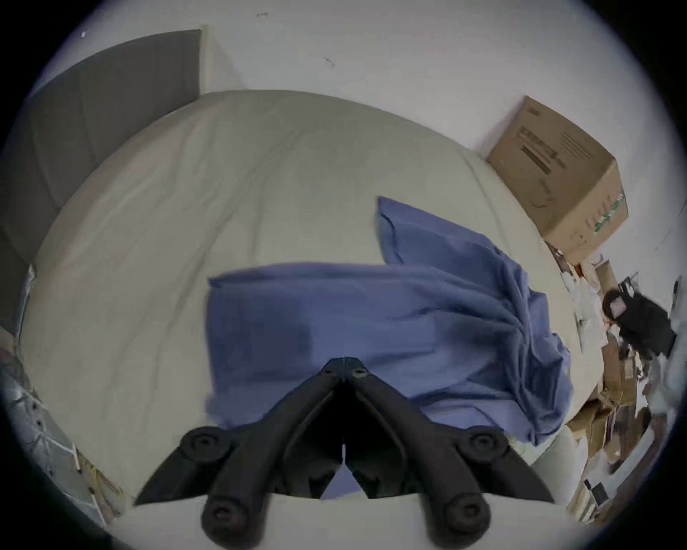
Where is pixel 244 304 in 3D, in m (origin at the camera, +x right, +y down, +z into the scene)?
(-0.087, 0.025, 0.164)

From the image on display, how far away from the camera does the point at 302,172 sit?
28.2 cm

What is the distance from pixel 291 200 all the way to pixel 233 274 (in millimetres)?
123

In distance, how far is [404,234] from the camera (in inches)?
10.02

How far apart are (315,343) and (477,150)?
4.061 ft

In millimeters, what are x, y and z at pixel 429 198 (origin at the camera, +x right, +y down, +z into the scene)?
(159, -143, 339)

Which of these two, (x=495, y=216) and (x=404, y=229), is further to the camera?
(x=495, y=216)

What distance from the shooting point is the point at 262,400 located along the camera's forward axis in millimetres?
131

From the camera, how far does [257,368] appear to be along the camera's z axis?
0.14 metres

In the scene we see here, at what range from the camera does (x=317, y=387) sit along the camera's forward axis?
78mm

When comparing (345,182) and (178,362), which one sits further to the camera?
(345,182)

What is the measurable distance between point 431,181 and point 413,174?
0.05 meters

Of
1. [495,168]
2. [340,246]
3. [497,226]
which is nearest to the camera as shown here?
[340,246]

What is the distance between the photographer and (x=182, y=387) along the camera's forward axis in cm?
11.5

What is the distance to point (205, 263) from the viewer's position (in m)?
0.17

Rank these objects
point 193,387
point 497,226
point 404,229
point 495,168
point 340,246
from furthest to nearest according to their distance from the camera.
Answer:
point 495,168
point 497,226
point 404,229
point 340,246
point 193,387

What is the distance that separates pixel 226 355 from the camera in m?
0.14

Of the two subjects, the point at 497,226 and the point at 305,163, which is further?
the point at 497,226

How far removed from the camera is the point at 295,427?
2.15 inches

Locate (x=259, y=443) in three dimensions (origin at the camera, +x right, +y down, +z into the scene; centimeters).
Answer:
(-2.5, 5.0, 4.3)

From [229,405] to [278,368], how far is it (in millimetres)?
52

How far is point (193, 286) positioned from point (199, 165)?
0.23 metres

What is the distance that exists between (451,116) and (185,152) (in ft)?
3.47
